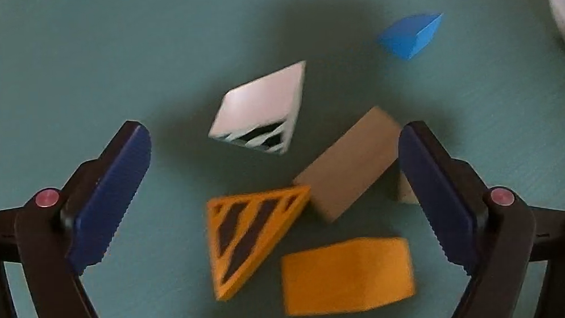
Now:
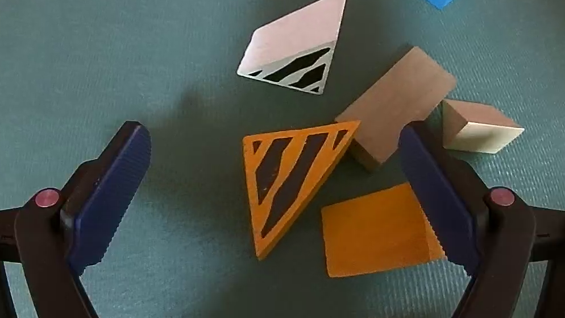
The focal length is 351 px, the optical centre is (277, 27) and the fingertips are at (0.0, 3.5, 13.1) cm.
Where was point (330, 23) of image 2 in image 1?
[289, 92]
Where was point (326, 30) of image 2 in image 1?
[285, 100]
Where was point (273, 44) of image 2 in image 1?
[240, 108]
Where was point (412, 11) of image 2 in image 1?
[376, 66]
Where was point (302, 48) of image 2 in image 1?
[264, 116]
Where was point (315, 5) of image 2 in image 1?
[277, 74]
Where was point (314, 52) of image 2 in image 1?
[271, 123]
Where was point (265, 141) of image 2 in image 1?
[226, 204]
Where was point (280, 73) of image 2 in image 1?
[245, 137]
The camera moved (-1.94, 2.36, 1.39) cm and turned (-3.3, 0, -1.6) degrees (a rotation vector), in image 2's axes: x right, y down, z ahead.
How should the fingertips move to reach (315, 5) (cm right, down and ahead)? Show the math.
In image 1: (277, 74)
Lens distortion: small
With the camera's turn undone = (277, 74) rotated by (3.3, 0, 1.6) degrees = (276, 54)
Shift in y = 54 - 5 = 49 px
Pixels from centre = 54 - 27 = 27 px
Depth = (focal length * move down - pixels from centre * move ahead) / shift = (351 * 2.36 - 27 * 1.39) / 49 = (828.36 - 37.53) / 49 = 790.83 / 49 = 16.1 cm
Right of the camera = (x - centre x) * depth / focal length = (315 - 277) * 16.1 / 351 = 1.7 cm
Down from the camera = (y - centre y) * depth / focal length = (5 - 27) * 16.1 / 351 = -1.0 cm
From the fingertips = (right, down, depth) - fingertips = (1.7, -1.0, 16.1) - (0.0, 3.5, 13.1) = (1.7, -4.5, 3.0) cm
Would closing now pinch that exact spot? no
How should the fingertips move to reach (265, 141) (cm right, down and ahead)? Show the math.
In image 1: (226, 204)
Lens distortion: too large to triangulate
Estimated depth ≈ 11.4 cm
Right of the camera = (x - centre x) * depth / focal length = (265 - 277) * 11.4 / 351 = -0.4 cm
Down from the camera = (y - centre y) * depth / focal length = (141 - 27) * 11.4 / 351 = 3.7 cm
From the fingertips = (right, down, depth) - fingertips = (-0.4, 3.7, 11.4) - (0.0, 3.5, 13.1) = (-0.4, 0.2, -1.7) cm
Would closing now pinch that exact spot? yes
